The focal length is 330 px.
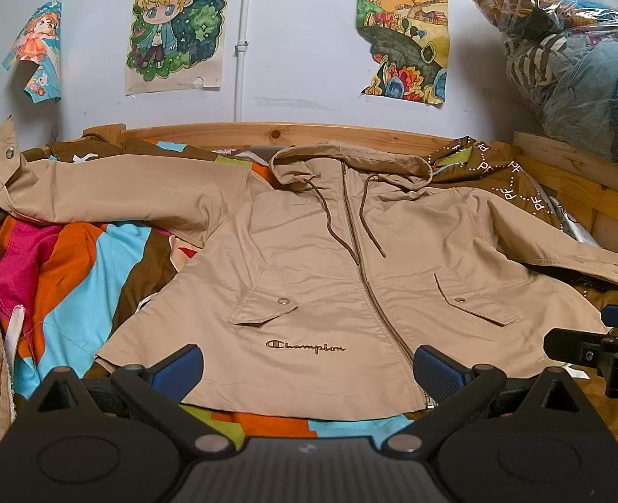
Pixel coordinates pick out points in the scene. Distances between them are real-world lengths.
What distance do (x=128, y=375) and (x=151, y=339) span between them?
0.238 m

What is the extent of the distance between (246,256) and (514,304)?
15.46 inches

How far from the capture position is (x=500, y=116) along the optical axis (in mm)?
795

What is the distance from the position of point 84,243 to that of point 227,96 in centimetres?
56.7

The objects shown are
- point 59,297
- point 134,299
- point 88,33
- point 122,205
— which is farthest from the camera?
point 88,33

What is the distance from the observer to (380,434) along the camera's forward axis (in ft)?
0.758

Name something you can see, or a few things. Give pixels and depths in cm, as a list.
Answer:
- multicoloured blanket (84, 271): 30.1 cm
- tan hooded jacket (328, 280): 47.3 cm

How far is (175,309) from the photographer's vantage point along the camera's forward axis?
1.117ft

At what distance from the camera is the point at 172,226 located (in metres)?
0.475

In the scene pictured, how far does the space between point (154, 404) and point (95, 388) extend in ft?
0.085

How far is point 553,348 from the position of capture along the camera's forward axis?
0.492 ft

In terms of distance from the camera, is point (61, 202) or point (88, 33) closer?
point (61, 202)

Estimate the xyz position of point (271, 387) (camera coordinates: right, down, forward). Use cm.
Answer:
(-3.3, 11.6, 26.3)

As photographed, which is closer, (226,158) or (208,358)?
(208,358)

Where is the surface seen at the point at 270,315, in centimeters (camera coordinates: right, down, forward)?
(-4.4, 7.1, 36.0)

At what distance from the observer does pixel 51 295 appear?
24.8cm

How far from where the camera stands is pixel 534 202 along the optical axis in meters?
0.561

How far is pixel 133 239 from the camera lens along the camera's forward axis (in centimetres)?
40.0
